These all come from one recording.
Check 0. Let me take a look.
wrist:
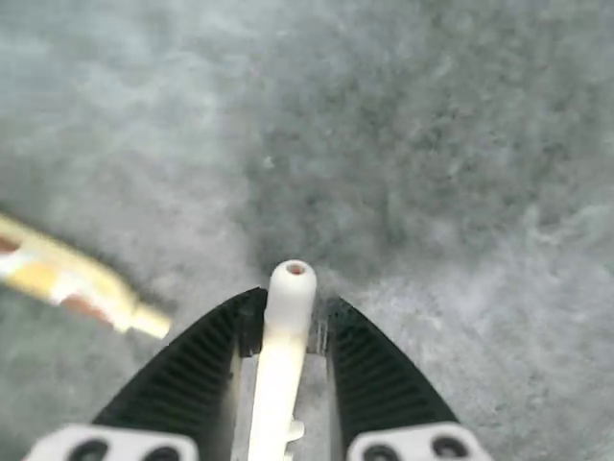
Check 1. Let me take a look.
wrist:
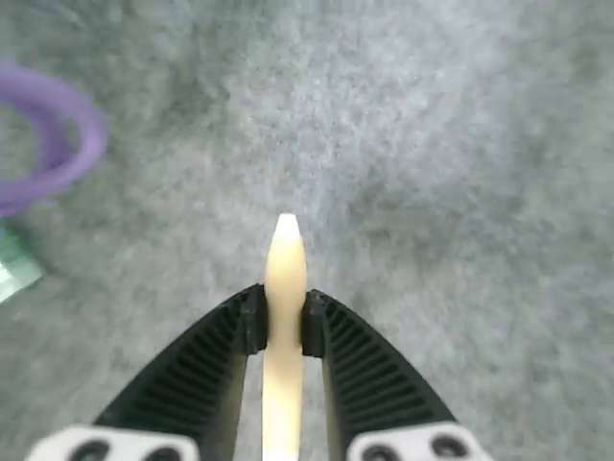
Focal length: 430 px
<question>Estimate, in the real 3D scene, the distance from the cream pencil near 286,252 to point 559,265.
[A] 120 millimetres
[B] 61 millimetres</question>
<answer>A</answer>
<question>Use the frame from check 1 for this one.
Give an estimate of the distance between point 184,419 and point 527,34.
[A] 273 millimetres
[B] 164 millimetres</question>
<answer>B</answer>
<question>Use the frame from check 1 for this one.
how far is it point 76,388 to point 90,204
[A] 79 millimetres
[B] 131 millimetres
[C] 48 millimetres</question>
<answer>A</answer>
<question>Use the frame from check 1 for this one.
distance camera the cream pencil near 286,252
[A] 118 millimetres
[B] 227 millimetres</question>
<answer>A</answer>
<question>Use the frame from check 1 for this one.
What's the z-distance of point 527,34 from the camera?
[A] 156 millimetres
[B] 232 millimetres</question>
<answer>A</answer>
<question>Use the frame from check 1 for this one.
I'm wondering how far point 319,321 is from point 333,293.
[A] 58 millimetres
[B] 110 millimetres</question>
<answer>A</answer>
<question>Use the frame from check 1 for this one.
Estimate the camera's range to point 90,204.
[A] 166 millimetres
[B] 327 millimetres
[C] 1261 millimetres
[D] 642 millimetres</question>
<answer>A</answer>
